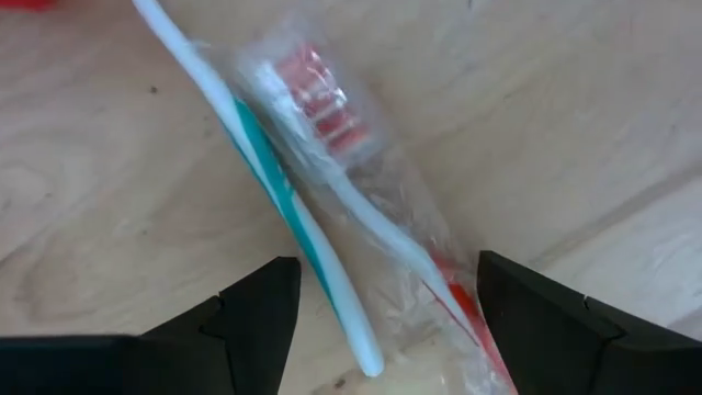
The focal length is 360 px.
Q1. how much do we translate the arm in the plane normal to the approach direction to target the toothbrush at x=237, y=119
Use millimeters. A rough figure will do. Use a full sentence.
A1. Lining up the fingers on the toothbrush at x=237, y=119 means moving them 40 mm to the left and 44 mm up.

